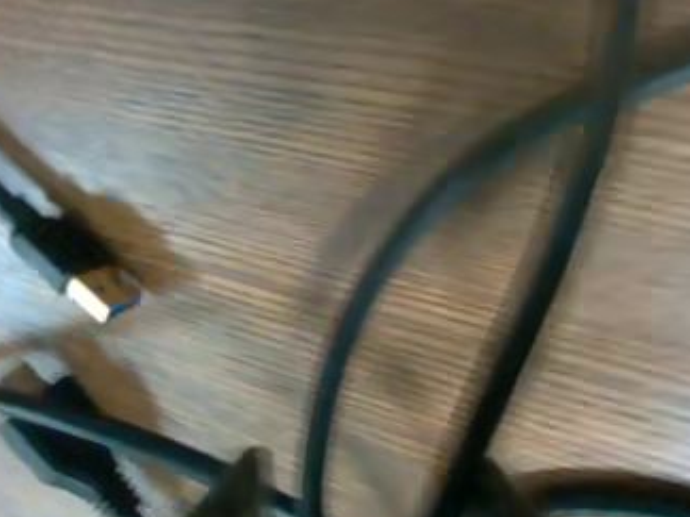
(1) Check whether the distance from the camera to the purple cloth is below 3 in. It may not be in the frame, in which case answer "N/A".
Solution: N/A
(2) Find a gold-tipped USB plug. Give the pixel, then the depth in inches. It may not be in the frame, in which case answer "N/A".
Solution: column 92, row 294, 6.6 in
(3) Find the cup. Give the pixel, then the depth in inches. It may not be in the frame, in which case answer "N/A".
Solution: N/A
